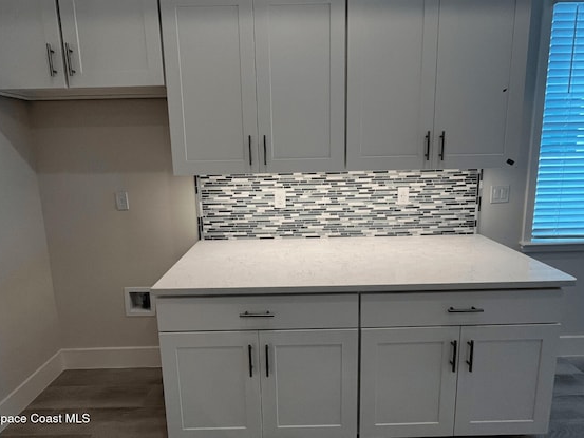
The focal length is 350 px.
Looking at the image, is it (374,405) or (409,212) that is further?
(409,212)

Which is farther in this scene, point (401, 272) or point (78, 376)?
point (78, 376)

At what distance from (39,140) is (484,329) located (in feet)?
8.59

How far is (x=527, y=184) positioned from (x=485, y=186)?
0.27 metres

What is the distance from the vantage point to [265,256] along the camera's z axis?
181 centimetres

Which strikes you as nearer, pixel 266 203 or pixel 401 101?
pixel 401 101

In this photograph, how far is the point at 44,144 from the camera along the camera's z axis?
2.10 metres

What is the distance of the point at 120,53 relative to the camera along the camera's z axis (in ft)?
5.41

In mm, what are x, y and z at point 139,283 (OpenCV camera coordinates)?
(-991, 420, 2254)

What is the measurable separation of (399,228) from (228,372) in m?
1.29

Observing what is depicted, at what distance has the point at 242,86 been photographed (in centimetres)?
168

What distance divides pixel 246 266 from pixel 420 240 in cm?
108

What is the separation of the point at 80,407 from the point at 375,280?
1.86 metres

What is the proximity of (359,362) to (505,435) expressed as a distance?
2.96ft

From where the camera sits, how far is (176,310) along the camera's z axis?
147cm

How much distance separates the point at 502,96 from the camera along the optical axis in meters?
1.72

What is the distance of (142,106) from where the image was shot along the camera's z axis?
2.07 m

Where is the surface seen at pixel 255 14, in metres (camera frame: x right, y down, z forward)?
(-0.17, -0.96, 1.62)

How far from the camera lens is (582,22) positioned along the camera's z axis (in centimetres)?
201

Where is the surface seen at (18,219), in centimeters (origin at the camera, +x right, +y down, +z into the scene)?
(-157, 0, 198)

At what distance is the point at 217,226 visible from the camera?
84.8 inches
